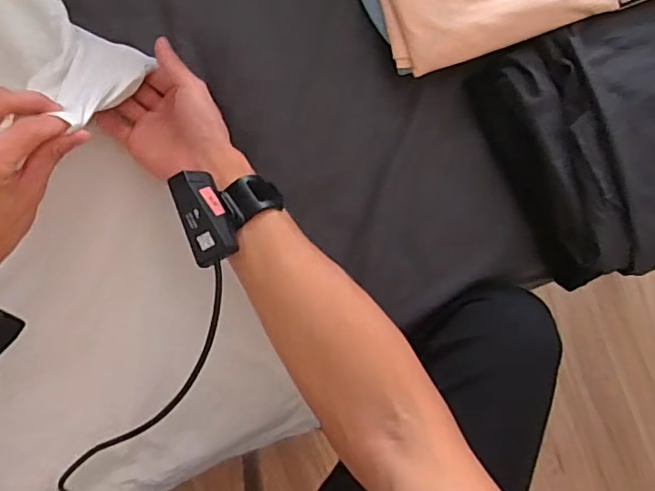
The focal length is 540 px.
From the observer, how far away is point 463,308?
546 millimetres

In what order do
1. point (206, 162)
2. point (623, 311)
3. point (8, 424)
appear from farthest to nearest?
point (623, 311) > point (8, 424) > point (206, 162)

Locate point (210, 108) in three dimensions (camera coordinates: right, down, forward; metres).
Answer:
(-0.101, -0.119, 0.454)

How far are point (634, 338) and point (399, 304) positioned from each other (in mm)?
768

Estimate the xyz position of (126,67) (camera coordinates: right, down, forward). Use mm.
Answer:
(-185, -164, 482)

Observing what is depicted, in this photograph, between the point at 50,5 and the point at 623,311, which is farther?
the point at 623,311

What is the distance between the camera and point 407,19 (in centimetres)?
51.1

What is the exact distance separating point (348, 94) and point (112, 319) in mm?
320

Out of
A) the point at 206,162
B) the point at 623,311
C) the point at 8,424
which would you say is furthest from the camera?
the point at 623,311

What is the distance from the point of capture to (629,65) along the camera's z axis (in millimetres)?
523

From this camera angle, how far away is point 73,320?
0.519 m

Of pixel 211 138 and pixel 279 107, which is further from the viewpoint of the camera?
pixel 279 107

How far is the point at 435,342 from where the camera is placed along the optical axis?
0.537m

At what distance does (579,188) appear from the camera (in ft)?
1.712

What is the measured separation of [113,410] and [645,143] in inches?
22.57

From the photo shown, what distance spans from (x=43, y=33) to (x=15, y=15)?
0.031 m

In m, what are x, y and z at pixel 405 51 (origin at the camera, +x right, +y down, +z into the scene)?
(0.078, -0.195, 0.525)

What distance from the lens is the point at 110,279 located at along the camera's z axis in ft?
1.719

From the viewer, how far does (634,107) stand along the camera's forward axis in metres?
0.516

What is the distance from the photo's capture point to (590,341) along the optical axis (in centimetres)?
106.3

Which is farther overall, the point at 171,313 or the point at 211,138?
the point at 171,313

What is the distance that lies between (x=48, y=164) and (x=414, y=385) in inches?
12.18

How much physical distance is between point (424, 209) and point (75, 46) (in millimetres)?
361
